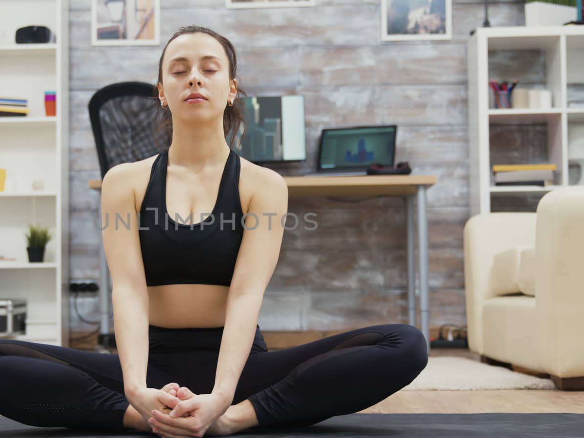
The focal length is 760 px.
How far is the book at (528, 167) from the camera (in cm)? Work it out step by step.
Edges: (491, 168), (556, 167)
Physical size ≈ 32.2 cm
Size in the image = sqrt((556 - 491)^2 + (168 - 167)^2) = 65 px
Distance = focal length * physical size / size in the image = 760 * 32.2 / 65 = 376.5 cm
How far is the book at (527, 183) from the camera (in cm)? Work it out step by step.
Edges: (494, 184), (553, 183)
Physical size ≈ 29.1 cm
Size in the image = sqrt((553 - 494)^2 + (184 - 183)^2) = 59 px
Distance = focal length * physical size / size in the image = 760 * 29.1 / 59 = 374.8 cm
